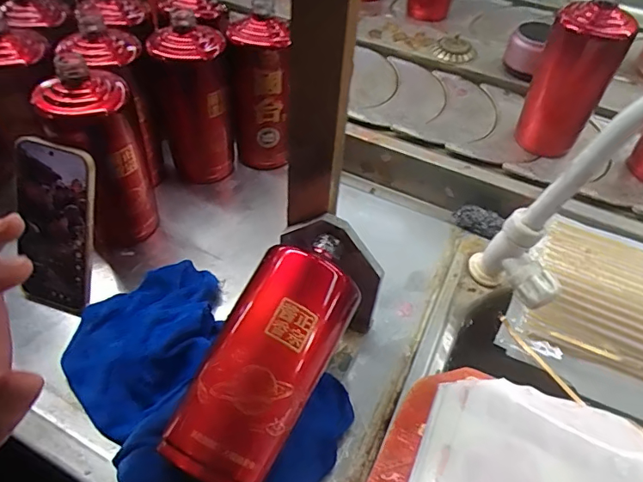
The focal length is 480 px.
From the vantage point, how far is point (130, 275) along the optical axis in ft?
1.696

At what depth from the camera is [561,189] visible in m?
0.411

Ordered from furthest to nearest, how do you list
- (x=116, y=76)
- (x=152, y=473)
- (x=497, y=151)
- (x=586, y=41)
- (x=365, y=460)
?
(x=497, y=151) → (x=586, y=41) → (x=116, y=76) → (x=365, y=460) → (x=152, y=473)

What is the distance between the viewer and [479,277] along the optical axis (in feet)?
1.735

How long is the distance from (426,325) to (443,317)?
2.2cm

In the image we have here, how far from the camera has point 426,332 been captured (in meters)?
0.483

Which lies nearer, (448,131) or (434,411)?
(434,411)

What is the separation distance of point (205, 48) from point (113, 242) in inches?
8.92

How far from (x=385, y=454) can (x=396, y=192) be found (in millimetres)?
361

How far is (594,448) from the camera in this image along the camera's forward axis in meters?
0.403

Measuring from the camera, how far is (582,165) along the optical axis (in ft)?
1.262

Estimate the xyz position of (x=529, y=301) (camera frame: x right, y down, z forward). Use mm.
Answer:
(205, 59, 471)

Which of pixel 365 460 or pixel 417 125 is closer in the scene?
pixel 365 460

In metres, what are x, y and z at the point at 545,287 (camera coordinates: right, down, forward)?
(0.216, 0.045, 0.461)

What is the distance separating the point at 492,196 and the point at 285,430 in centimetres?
40.4

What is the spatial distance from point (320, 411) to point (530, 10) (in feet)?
2.649

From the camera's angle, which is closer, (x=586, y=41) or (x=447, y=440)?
(x=447, y=440)

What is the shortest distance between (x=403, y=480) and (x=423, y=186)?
1.247 ft

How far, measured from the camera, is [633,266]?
0.528 meters

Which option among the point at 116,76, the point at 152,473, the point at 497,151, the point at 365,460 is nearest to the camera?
the point at 152,473

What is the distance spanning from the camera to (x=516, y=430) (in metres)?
0.406

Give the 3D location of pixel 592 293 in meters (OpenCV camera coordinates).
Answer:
(0.300, 0.058, 0.528)

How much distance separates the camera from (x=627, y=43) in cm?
51.1
